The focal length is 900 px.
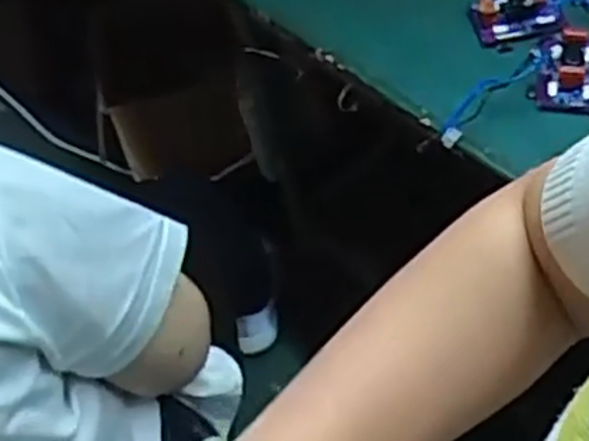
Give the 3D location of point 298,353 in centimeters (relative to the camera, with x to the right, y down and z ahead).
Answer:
(0.9, 22.8, 156.6)

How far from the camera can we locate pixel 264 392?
155.0 cm

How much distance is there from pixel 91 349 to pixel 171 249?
10.0 centimetres

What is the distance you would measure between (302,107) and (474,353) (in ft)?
2.608

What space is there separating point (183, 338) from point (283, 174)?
2.012ft

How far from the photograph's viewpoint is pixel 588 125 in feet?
2.849

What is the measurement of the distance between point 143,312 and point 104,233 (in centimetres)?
7.1

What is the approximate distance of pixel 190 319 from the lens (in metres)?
0.765

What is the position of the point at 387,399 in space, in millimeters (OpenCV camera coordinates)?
(42, 80, 404)

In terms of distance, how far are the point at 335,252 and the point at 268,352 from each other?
22.9 centimetres

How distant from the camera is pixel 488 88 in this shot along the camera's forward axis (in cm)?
85.2

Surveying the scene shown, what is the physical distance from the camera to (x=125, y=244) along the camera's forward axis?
0.683 metres

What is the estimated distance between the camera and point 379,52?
3.413 ft

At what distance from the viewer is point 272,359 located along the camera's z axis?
1.556 meters

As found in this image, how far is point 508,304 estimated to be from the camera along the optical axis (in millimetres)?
416

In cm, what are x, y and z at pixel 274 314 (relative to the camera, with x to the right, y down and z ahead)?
(-3.1, 15.5, 151.9)

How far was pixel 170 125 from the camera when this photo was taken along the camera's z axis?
1474 millimetres
